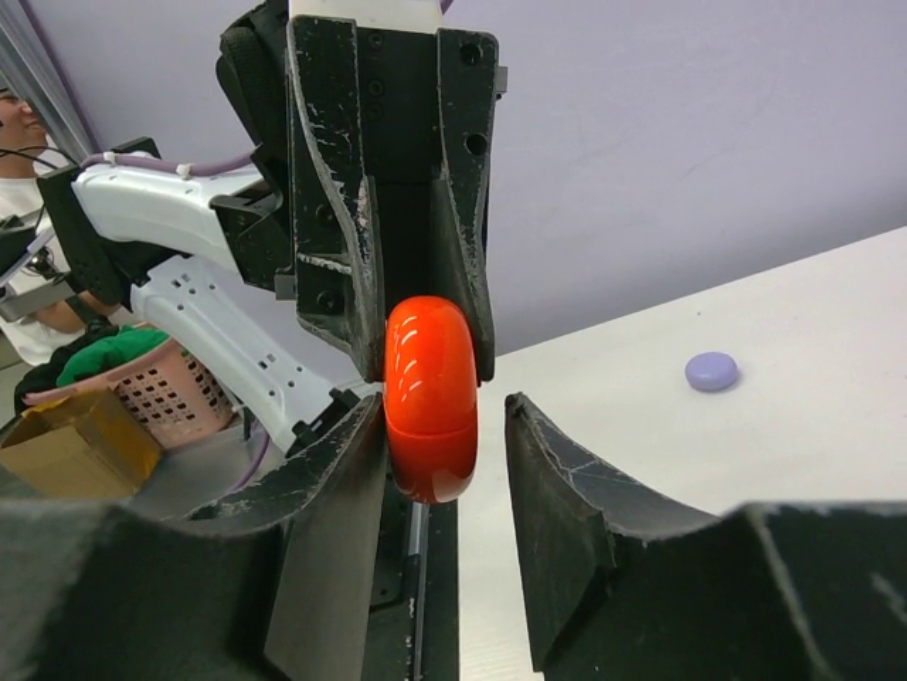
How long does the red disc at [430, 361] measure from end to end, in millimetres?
~50 mm
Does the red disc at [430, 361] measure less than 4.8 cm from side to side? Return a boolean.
true
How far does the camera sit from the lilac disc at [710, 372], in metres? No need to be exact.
~0.55 m
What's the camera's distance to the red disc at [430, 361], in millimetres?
~123 mm
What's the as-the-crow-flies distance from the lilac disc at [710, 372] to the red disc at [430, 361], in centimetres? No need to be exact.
~51 cm
